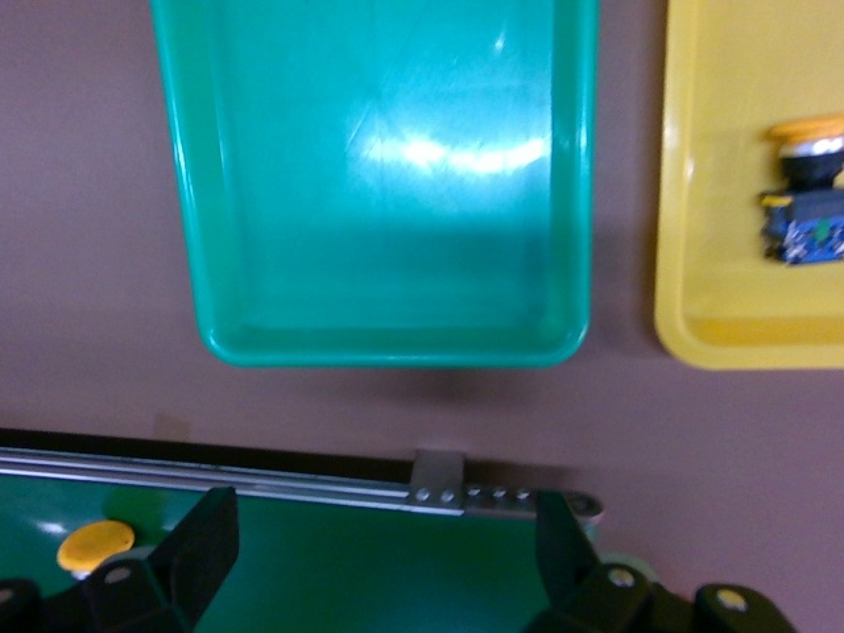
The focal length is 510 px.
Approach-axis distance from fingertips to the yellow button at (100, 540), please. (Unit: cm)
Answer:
15.1 centimeters or so.
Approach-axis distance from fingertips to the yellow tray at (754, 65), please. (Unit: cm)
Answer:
14.3 centimeters or so.
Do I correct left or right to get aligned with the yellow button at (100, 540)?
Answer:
It's left for the yellow button at (100, 540).
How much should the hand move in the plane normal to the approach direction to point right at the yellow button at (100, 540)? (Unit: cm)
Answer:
It's 19.6 centimeters left and 10.0 centimeters down.
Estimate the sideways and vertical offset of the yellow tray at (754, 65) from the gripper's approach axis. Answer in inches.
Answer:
Shift 7.8 inches right and 7.4 inches up.
